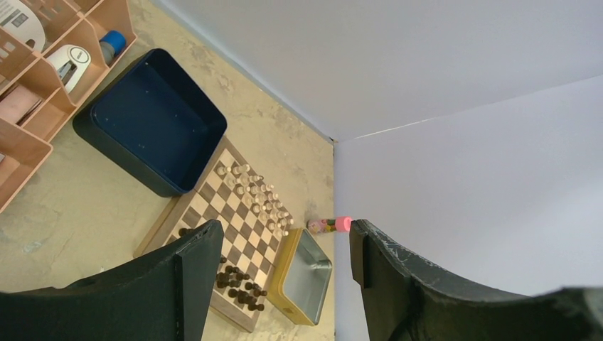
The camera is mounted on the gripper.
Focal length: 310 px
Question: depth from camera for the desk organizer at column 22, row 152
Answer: ~337 mm

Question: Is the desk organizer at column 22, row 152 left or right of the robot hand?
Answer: left

